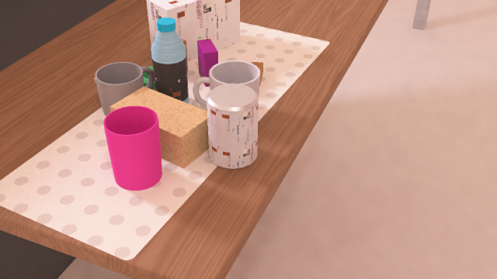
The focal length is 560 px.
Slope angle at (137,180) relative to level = 88 degrees
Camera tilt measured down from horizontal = 36 degrees
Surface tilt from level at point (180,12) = 90 degrees
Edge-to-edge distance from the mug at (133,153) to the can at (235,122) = 0.073 m
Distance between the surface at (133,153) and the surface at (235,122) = 0.147 m
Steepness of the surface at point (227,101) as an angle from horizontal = 0 degrees
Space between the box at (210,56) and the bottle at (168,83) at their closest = 0.049 m
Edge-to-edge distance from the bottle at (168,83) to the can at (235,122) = 0.124 m
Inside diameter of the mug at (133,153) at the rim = 0.070 m
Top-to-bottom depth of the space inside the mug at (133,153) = 0.091 m
